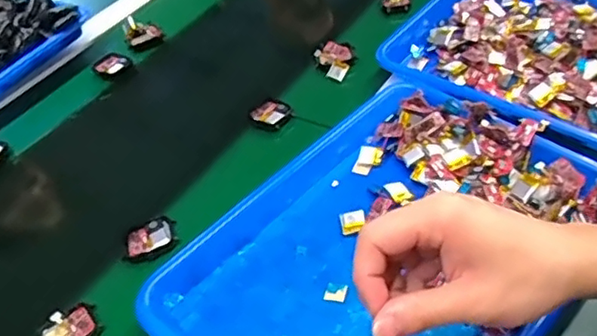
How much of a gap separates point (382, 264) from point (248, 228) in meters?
0.210

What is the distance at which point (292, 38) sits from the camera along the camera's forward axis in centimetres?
142.6

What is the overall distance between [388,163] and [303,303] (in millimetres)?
155

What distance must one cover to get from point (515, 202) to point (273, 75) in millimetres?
1070

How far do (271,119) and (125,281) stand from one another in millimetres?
212

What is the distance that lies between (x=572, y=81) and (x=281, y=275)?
316mm

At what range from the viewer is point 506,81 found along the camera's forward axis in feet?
1.838

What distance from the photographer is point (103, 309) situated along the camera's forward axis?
1.568 feet

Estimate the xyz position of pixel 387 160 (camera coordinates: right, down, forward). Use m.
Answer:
(0.083, -0.007, 0.524)

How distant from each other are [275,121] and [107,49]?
292mm

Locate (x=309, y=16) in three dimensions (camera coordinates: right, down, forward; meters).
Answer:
(0.030, -0.364, 1.394)

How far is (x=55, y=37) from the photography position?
71.0cm

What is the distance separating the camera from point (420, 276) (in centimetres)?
34.3

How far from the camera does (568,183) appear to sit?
0.428 m

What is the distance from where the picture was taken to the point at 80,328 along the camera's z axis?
0.462 m

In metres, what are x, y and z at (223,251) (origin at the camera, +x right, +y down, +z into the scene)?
(-0.058, 0.068, 0.478)

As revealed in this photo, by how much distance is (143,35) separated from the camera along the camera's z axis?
2.483ft

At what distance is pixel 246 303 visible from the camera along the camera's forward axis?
448 millimetres
